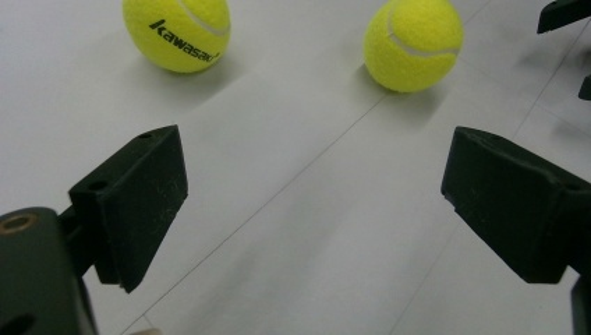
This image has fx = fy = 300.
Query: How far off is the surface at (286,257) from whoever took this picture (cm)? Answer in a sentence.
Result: In camera coordinates, the surface at (286,257) has a depth of 16.1 cm.
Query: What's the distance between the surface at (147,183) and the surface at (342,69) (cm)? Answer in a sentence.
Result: In the real scene, the surface at (147,183) and the surface at (342,69) are separated by 20.1 cm, point to point.
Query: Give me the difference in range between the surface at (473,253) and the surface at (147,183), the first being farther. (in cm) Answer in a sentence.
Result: Behind the surface at (147,183), at a greater camera distance, sits the surface at (473,253), by 10.0 cm.
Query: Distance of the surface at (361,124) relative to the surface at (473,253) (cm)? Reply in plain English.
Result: Straight-line distance, the surface at (473,253) to the surface at (361,124): 10.6 cm.
